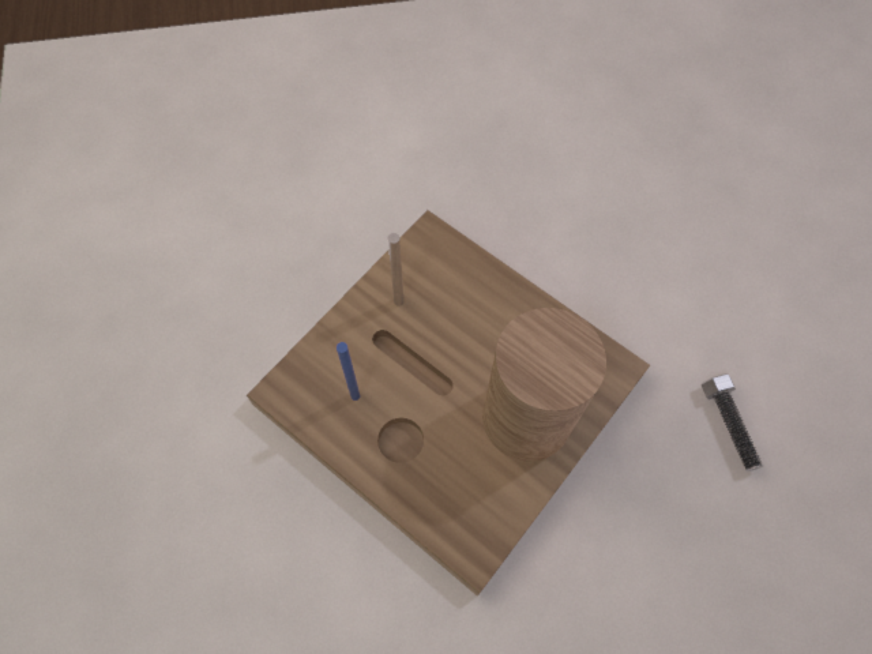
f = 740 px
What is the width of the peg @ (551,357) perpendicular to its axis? 0.04 metres
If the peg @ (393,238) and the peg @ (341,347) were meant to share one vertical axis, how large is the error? 0.05 metres
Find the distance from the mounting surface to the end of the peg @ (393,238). 0.06 metres
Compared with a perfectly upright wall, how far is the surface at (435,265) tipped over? 90°
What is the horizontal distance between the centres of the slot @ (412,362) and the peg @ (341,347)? 0.03 metres
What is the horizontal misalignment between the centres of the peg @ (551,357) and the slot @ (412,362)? 0.06 metres
